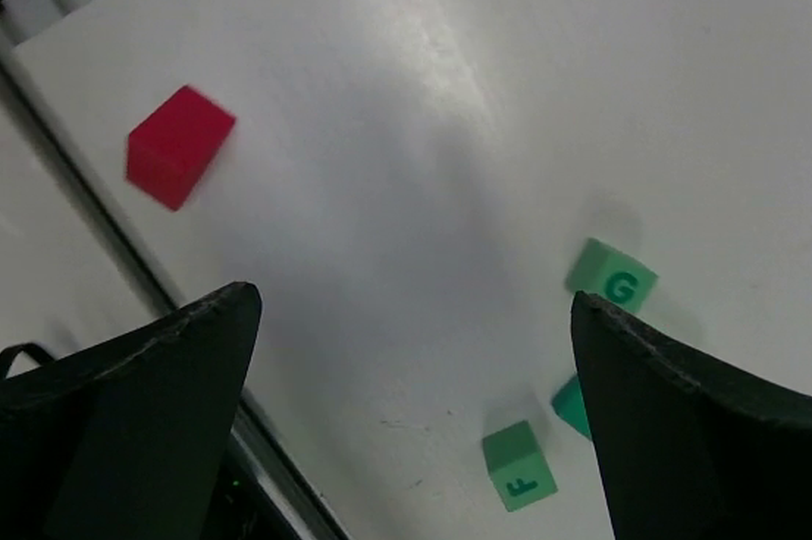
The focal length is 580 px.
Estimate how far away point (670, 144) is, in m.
0.294
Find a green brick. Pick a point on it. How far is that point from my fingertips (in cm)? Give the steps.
Where the fingertips would meet: at (411, 300), depth ≈ 14.9 cm
Green brick: at (517, 465), depth ≈ 30.1 cm
Forward = object depth - fingertip depth = 30.1 - 14.9 = 15.2 cm
Right of the fingertips ≈ 5.0 cm
Down from the fingertips ≈ 10.4 cm
Straight-line distance = √(forward² + right² + down²) = √(15.2² + 5.0² + 10.4²) = 19.1 cm
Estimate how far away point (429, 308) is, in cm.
30.8
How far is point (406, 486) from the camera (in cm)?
33.3
